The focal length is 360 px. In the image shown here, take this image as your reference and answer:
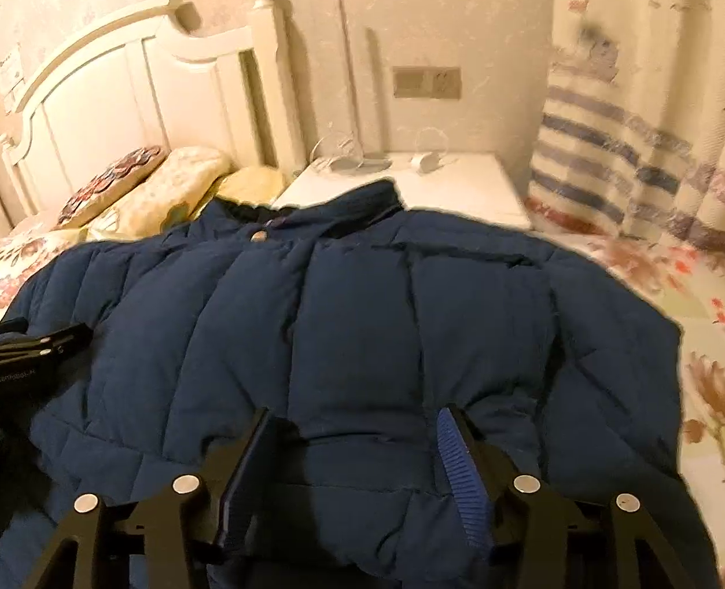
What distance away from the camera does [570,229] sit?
0.60 metres

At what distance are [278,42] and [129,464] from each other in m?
0.94

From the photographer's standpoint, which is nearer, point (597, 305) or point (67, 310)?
point (597, 305)

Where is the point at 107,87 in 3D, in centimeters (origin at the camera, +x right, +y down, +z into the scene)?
(-83.4, -72.4, 81.6)

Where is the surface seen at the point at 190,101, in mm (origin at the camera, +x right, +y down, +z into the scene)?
(-496, -581, 854)

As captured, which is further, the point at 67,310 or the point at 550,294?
the point at 67,310

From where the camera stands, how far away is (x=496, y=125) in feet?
2.73

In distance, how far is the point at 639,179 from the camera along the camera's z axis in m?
0.40

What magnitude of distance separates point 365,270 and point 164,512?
0.12 meters

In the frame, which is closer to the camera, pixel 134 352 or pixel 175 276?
pixel 134 352

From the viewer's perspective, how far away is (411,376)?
126 mm

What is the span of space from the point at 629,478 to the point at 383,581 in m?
0.09

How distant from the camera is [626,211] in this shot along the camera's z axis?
17.61 inches

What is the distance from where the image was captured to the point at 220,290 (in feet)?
0.52

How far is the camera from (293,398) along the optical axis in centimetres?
12.5

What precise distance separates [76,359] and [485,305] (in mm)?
212

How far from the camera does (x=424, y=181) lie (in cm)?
74.0

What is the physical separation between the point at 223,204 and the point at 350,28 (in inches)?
28.57

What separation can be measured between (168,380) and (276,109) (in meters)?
0.90

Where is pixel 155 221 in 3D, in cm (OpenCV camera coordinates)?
(-45.9, -17.5, 69.6)

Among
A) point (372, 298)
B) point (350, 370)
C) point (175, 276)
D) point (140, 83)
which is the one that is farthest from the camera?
point (140, 83)

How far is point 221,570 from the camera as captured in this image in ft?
0.28

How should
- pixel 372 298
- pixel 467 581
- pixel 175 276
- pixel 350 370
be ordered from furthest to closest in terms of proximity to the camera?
pixel 175 276 → pixel 372 298 → pixel 350 370 → pixel 467 581
